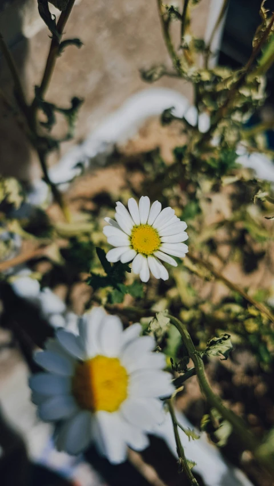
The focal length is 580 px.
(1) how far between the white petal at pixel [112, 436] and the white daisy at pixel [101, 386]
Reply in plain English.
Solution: The 3D distance between the white petal at pixel [112, 436] and the white daisy at pixel [101, 386] comes to 0.6 inches.
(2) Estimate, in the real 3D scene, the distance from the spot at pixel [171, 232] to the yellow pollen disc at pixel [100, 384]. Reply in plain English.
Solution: In the real scene, the spot at pixel [171, 232] and the yellow pollen disc at pixel [100, 384] are separated by 1.8 inches, point to point.
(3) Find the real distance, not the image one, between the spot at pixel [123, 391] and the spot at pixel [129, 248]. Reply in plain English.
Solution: The vector from the spot at pixel [123, 391] to the spot at pixel [129, 248] has a length of 1.5 inches.
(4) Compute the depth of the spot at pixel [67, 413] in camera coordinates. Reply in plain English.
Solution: The scene depth at the spot at pixel [67, 413] is 5.7 inches.
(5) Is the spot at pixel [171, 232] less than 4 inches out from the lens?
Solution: no
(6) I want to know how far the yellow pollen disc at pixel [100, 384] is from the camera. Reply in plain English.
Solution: In camera coordinates, the yellow pollen disc at pixel [100, 384] has a depth of 6.1 inches.
